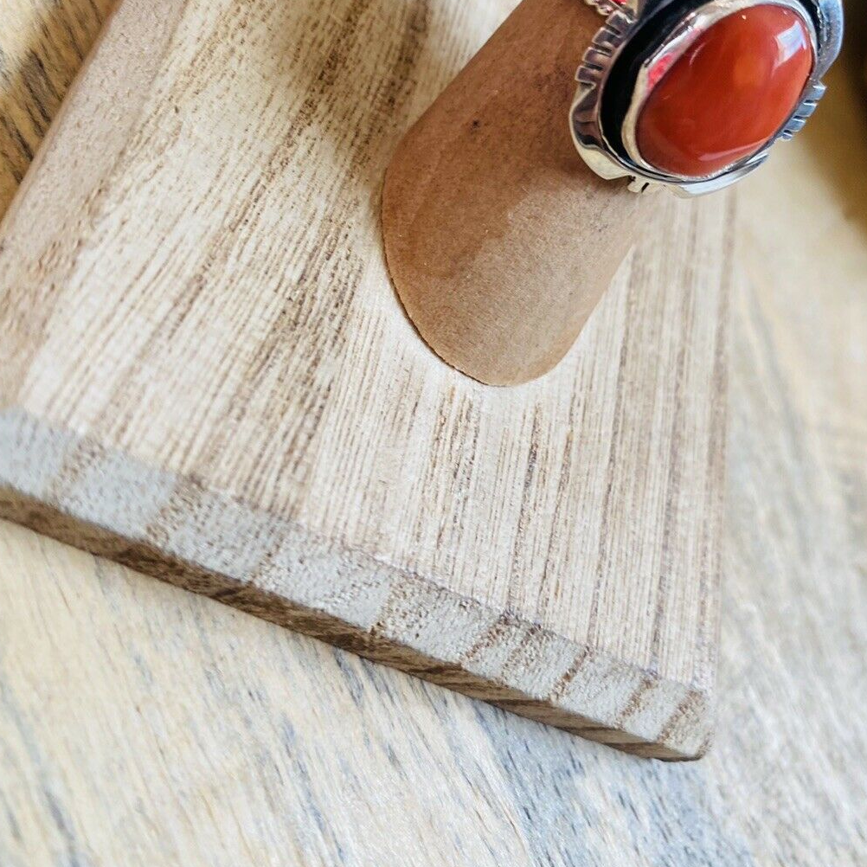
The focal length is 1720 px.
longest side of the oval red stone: 16 mm.
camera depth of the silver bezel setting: 125 mm.
